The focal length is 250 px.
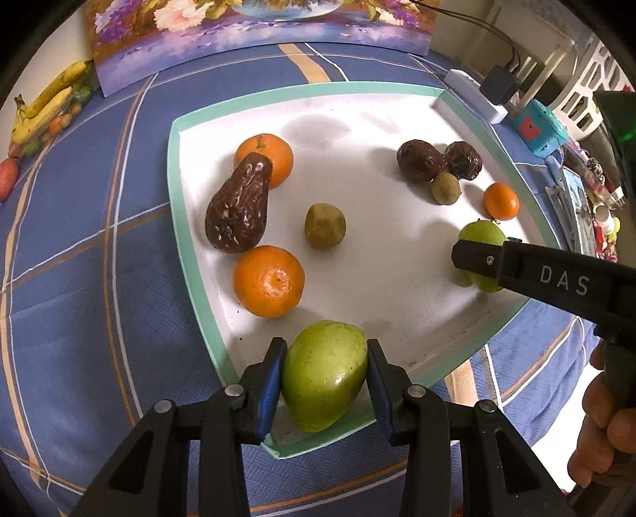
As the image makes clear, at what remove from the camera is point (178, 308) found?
0.408 ft

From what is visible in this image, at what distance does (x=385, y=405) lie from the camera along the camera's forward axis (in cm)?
7.2

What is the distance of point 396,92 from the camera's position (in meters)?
0.19

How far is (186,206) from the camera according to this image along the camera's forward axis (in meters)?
0.13

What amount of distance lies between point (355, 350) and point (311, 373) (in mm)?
21

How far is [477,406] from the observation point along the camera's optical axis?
0.06m

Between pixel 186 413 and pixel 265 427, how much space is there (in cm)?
2.8

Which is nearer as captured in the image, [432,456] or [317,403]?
[432,456]

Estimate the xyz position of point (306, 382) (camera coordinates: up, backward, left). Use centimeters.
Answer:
(-4.0, -8.9, 0.6)

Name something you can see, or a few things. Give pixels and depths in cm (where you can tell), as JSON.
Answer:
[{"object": "green fruit", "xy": [324, 374], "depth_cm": 9.0}, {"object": "wrinkled brown pear-shaped fruit", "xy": [239, 207], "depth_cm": 11.1}, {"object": "blue checked cloth", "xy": [88, 278]}, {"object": "small olive-brown fruit", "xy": [325, 226], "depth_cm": 12.7}, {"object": "green-rimmed white tray", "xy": [187, 223], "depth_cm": 11.9}]

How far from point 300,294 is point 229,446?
3.08 inches

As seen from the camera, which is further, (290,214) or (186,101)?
(186,101)

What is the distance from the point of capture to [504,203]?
153 mm

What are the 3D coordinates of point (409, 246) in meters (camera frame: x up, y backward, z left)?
(0.022, -0.153, -0.058)

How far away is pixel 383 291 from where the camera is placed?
0.466ft

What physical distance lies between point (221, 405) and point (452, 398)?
0.14m

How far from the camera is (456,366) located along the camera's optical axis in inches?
4.12

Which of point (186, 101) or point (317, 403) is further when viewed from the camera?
point (186, 101)
